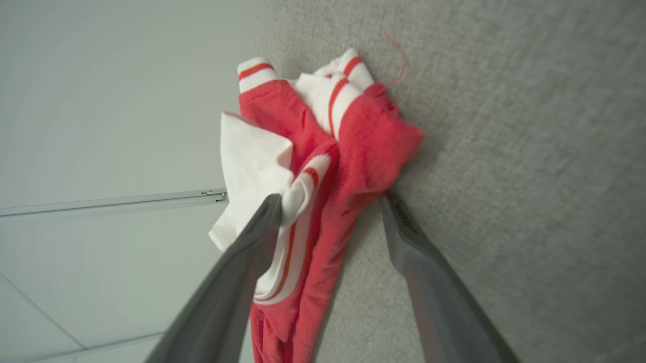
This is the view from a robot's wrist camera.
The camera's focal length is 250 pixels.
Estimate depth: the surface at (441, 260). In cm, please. 7.1 cm
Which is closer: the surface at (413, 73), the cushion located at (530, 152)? The cushion located at (530, 152)
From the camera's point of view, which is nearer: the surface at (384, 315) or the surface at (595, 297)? The surface at (595, 297)
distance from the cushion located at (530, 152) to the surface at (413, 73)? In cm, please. 4.1 cm
